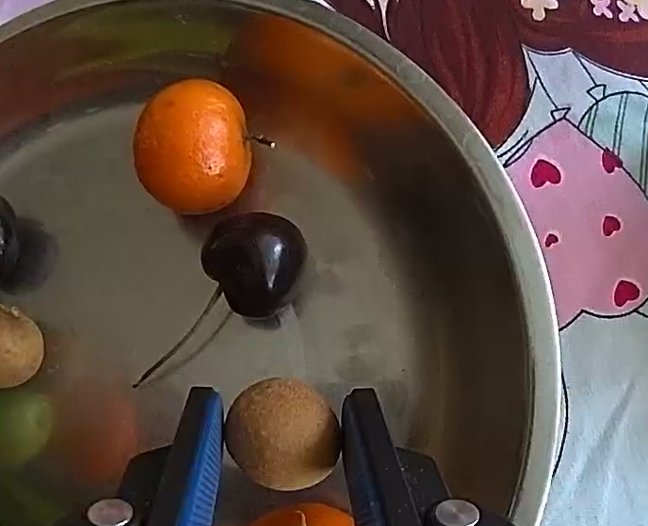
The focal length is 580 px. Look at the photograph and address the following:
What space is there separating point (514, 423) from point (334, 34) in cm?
10.8

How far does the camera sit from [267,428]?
0.380 feet

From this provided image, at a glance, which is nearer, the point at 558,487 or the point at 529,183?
the point at 558,487

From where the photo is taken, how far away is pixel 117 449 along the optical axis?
15.1 cm

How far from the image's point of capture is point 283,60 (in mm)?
159

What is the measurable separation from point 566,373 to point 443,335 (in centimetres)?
3.6

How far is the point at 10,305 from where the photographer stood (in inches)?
6.53

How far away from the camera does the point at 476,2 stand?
0.176 metres

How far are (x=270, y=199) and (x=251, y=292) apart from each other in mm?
33

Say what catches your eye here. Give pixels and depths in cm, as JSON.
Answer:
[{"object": "small brown longan", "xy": [282, 434], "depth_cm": 11.5}, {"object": "basin", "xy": [539, 304], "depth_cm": 12.2}]

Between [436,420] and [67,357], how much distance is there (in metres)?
0.108

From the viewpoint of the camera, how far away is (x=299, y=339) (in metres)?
0.156

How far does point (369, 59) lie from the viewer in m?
0.144

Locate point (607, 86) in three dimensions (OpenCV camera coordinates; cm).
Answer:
(9.3, -5.6, 16.6)

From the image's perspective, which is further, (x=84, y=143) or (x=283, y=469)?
(x=84, y=143)

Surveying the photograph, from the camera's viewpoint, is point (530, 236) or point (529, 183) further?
point (529, 183)

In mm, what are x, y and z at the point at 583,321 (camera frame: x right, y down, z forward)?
(72, 16, 149)

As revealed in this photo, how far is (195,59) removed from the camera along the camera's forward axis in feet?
0.557
